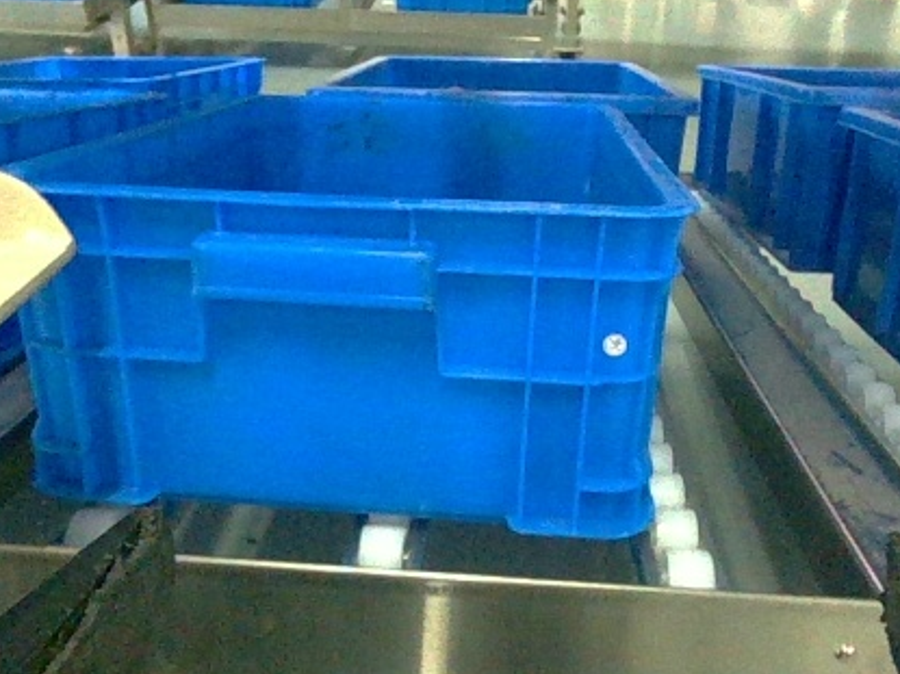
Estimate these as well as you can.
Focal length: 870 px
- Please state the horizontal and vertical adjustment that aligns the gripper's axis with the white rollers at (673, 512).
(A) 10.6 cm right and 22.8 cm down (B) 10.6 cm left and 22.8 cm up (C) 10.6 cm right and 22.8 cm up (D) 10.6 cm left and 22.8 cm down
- A
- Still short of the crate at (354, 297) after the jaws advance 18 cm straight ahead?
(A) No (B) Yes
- B
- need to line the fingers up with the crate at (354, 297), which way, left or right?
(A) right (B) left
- B
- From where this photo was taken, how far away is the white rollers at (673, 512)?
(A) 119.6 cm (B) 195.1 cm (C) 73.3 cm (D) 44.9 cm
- D
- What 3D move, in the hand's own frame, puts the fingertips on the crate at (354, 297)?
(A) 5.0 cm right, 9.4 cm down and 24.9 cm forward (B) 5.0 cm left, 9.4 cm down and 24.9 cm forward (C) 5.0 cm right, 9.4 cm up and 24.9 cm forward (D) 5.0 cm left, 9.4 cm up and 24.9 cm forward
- B
